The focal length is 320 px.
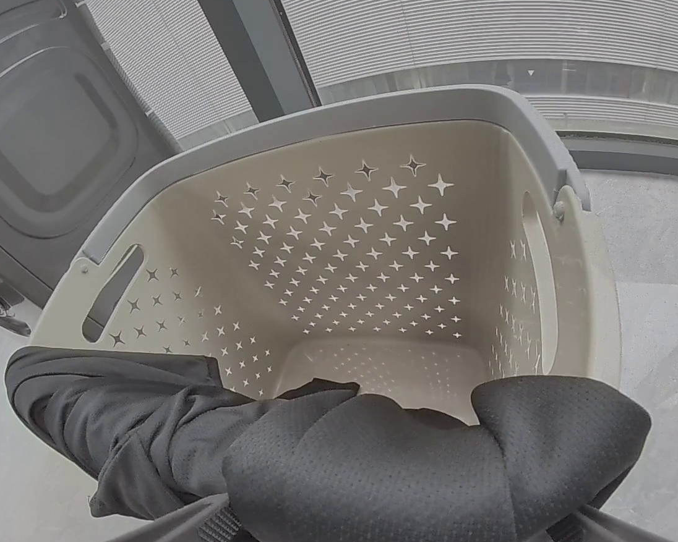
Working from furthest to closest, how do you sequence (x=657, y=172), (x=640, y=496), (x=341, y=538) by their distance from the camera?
(x=657, y=172), (x=640, y=496), (x=341, y=538)

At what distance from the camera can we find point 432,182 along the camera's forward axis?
26.3 cm

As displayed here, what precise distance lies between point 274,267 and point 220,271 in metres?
0.069

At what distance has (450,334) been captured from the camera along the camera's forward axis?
1.385ft

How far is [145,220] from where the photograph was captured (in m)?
0.329

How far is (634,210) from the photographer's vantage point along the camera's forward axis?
49.9cm

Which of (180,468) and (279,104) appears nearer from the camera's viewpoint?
(180,468)

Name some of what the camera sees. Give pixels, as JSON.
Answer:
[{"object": "cloth", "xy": [372, 480]}]

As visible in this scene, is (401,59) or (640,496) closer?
(640,496)

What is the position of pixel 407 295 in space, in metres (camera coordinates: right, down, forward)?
(0.084, 0.029, 0.390)

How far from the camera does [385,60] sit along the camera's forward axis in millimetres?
656

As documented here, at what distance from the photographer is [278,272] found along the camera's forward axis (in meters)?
0.418

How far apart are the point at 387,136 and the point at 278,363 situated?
1.272ft

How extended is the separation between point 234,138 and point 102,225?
156 mm

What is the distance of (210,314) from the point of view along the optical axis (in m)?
0.402

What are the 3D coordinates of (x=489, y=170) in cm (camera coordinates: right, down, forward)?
(10.8, -7.8, 22.2)

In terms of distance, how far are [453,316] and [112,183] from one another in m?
0.574

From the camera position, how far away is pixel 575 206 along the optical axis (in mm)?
104
